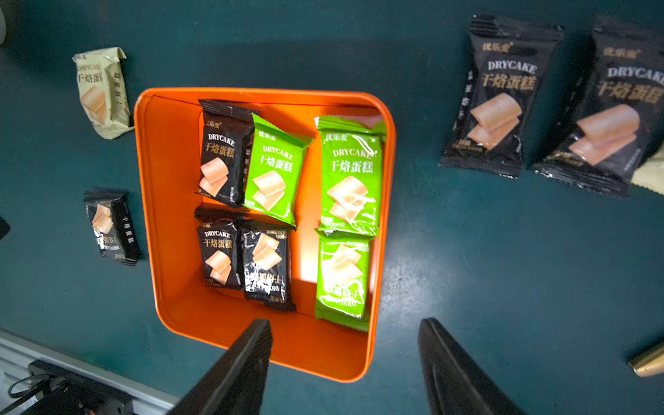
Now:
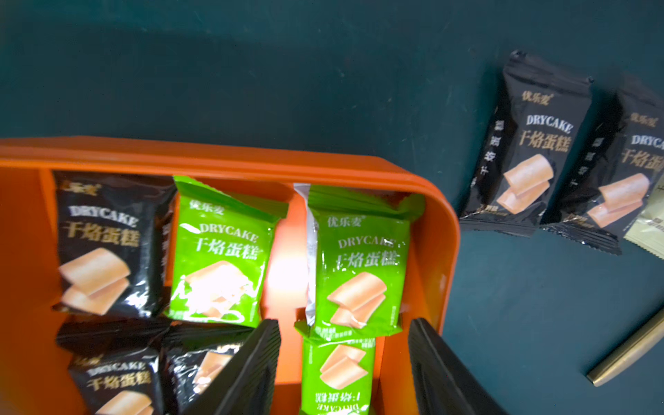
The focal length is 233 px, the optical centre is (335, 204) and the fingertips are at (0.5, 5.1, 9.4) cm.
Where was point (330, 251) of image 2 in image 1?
[327, 158]
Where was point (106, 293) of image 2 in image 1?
[217, 183]
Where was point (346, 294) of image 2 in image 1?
[339, 192]
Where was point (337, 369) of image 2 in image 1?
[340, 266]
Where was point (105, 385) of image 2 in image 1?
[211, 244]
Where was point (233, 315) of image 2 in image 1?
[278, 209]
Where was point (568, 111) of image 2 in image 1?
[531, 55]
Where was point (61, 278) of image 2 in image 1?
[200, 173]
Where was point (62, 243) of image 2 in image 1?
[202, 153]
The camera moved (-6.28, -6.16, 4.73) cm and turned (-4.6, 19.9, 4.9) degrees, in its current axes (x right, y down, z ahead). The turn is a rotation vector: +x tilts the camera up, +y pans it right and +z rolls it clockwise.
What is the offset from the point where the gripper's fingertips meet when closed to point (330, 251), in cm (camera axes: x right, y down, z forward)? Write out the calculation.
Same point in image 1: (327, 158)
Lens distortion: small
With the camera's turn undone = (327, 158) rotated by (4.6, -19.9, -4.9) degrees = (235, 138)
Parallax in y = 138 - 251 = -113 px
Pixels from centre = 138 - 204 = -66 px
Depth = (focal length · move down - pixels from centre · move ahead) / parallax = (233 · (-6.16) - (-66) · 4.73) / (-113) = (-1435.28 - (-312.18)) / (-113) = -1123.1 / (-113) = 9.9 cm
Right of the camera = (x - centre x) · depth / focal length = (330 - 335) · 9.9 / 233 = -0.2 cm
Down from the camera = (y - centre y) · depth / focal length = (251 - 204) · 9.9 / 233 = 2.0 cm
From the fingertips = (right, down, depth) - fingertips = (-0.2, 2.0, 9.9) - (0.5, 5.1, 9.4) = (-0.7, -3.1, 0.5) cm
Is that point where the fingertips would close? no
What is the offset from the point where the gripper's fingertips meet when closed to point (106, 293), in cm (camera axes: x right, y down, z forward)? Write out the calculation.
Same point in image 1: (217, 183)
Lens distortion: small
With the camera's turn undone = (217, 183) rotated by (4.6, -19.9, -4.9) degrees = (82, 172)
Parallax in y = 172 - 293 = -121 px
Pixels from centre = 172 - 204 = -32 px
Depth = (focal length · move down - pixels from centre · move ahead) / parallax = (233 · (-6.16) - (-32) · 4.73) / (-121) = (-1435.28 - (-151.36)) / (-121) = -1283.92 / (-121) = 10.6 cm
Right of the camera ≈ -10.5 cm
Down from the camera ≈ 3.8 cm
From the fingertips = (right, down, depth) - fingertips = (-10.5, 3.8, 10.6) - (0.5, 5.1, 9.4) = (-11.0, -1.3, 1.2) cm
Is that point where the fingertips would close? no
